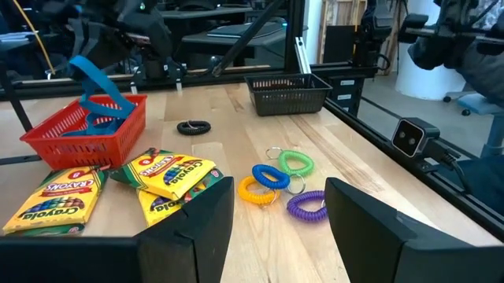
* **end effector lateral offset to the red basket at (67, 152):** 23.7 centimeters left
* **the red basket at (67, 152) forward offset from the fingertips along the gripper's axis:** 18.7 centimeters
